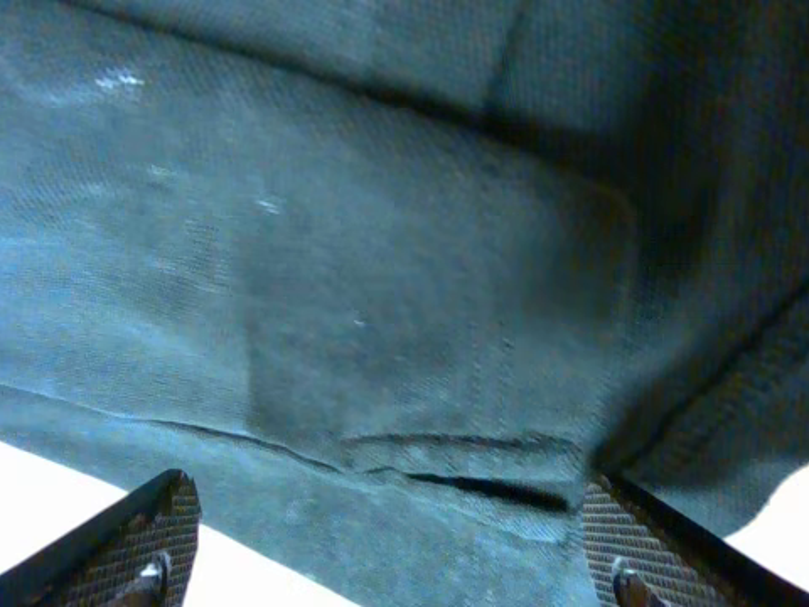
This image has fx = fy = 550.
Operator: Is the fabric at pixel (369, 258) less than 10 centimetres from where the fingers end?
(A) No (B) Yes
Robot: (B)
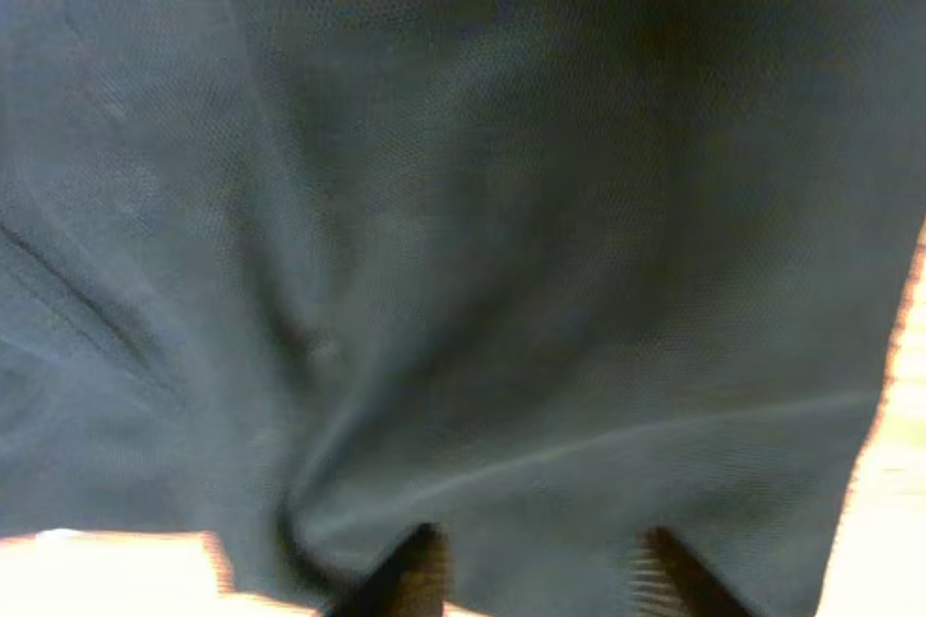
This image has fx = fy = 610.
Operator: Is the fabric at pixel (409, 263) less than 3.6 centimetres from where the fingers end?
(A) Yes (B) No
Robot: (B)
